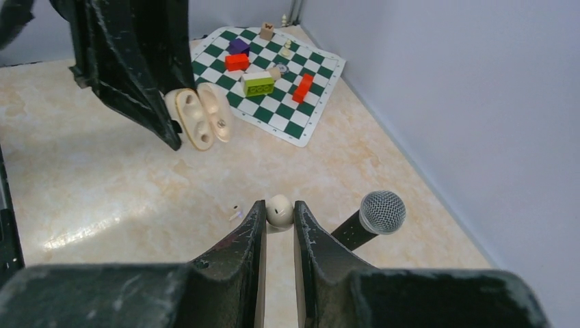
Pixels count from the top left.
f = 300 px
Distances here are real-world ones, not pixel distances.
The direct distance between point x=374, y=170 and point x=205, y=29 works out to 56.7 centimetres.
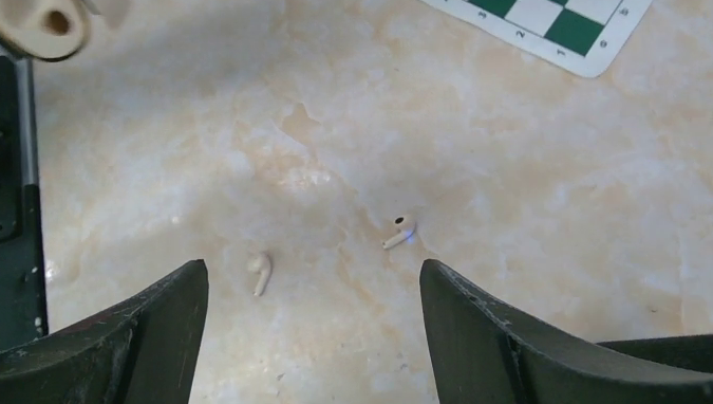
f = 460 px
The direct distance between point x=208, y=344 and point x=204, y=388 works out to 3.2 centimetres.
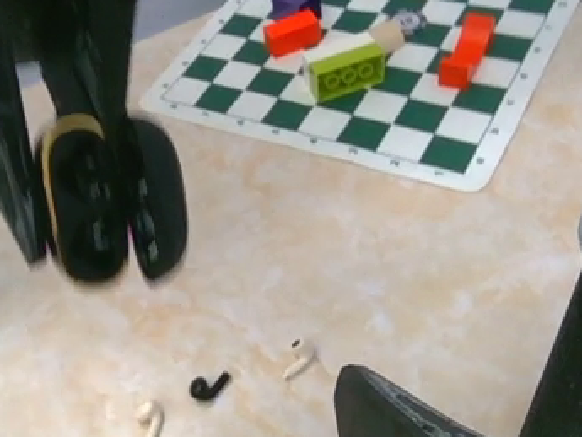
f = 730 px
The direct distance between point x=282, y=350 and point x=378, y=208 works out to 15.0 centimetres.
